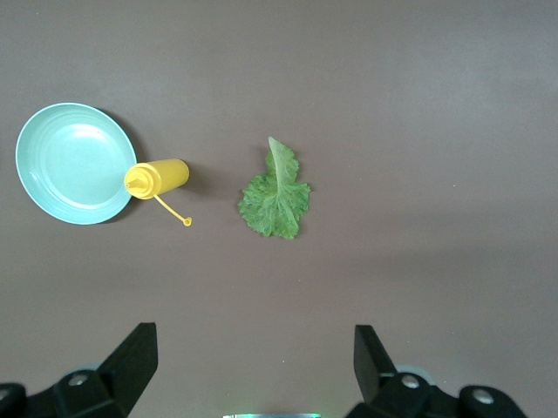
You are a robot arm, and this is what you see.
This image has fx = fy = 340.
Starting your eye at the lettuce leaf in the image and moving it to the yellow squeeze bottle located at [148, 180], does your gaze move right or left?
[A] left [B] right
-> A
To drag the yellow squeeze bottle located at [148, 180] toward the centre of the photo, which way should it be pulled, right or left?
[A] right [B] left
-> A
